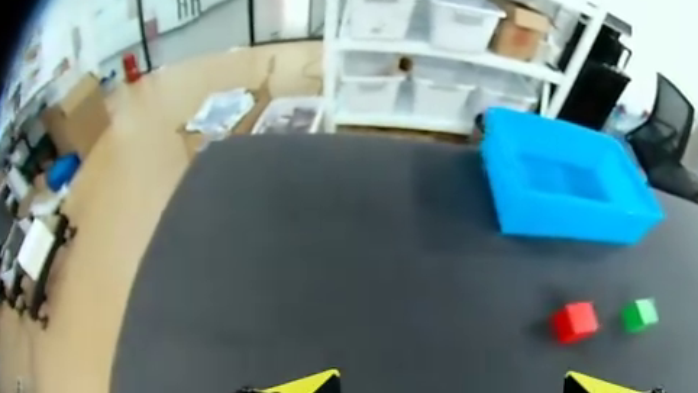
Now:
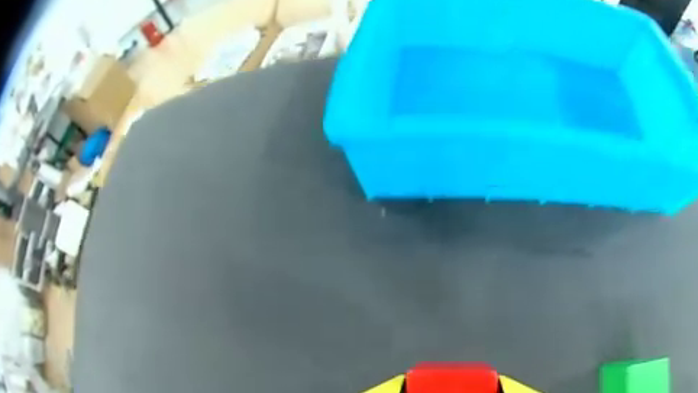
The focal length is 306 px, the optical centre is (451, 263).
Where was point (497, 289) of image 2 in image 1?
[568, 276]
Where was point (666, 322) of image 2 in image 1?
[641, 292]
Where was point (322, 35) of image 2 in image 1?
[309, 112]
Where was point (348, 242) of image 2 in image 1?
[497, 253]
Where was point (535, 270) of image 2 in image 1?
[580, 268]
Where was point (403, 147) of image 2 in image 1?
[541, 204]
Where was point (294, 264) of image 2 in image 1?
[469, 263]
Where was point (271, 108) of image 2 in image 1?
[407, 169]
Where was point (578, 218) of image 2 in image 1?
[591, 245]
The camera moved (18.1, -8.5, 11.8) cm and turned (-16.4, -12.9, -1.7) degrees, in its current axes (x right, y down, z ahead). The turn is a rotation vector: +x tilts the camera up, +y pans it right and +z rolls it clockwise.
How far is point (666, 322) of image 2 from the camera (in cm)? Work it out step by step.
Match in image 1: (641, 292)
Lens distortion: too large to triangulate
Estimated depth ≈ 16.8 cm
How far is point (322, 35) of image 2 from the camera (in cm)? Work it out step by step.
Match in image 1: (309, 112)
Lens distortion: too large to triangulate
Estimated depth ≈ 102.1 cm
